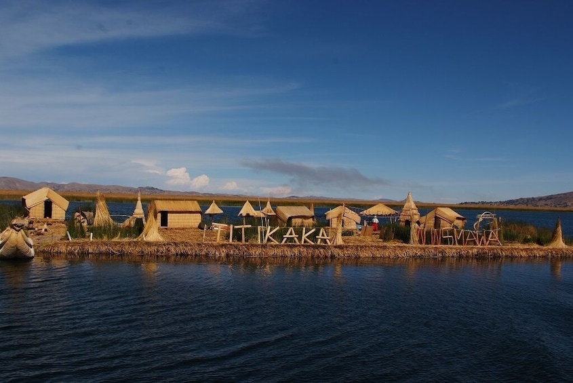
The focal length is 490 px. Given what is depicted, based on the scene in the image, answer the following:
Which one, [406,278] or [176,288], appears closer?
[176,288]

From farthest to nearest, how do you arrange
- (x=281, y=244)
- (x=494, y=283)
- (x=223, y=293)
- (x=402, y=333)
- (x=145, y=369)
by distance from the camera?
1. (x=281, y=244)
2. (x=494, y=283)
3. (x=223, y=293)
4. (x=402, y=333)
5. (x=145, y=369)

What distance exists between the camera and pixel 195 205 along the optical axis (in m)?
41.3

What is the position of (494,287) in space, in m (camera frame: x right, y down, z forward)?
(10.38, 4.82, 24.36)

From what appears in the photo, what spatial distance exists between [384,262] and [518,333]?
562 inches

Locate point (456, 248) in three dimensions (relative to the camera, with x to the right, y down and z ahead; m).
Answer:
(12.05, 4.03, 34.50)

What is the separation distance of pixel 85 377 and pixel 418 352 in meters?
9.28

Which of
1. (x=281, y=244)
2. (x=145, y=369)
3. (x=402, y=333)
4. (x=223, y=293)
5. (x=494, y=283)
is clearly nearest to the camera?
(x=145, y=369)

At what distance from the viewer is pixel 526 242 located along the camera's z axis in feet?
131

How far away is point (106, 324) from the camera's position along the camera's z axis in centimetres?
1575

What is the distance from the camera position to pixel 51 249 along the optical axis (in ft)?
94.9

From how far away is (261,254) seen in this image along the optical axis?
1213 inches

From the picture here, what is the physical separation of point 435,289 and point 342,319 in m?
7.68

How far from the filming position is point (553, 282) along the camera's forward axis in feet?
87.8

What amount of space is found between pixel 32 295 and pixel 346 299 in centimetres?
1250

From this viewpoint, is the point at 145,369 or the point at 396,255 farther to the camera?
the point at 396,255

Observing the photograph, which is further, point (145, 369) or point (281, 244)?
point (281, 244)

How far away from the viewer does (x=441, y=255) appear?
3384 cm

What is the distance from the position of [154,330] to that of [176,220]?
2520 centimetres

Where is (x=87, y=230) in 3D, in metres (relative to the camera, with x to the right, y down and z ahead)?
(-13.49, 2.67, 33.06)

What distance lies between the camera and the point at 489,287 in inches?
957

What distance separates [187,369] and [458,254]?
2607 cm

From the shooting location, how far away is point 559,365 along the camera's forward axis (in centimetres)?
1434
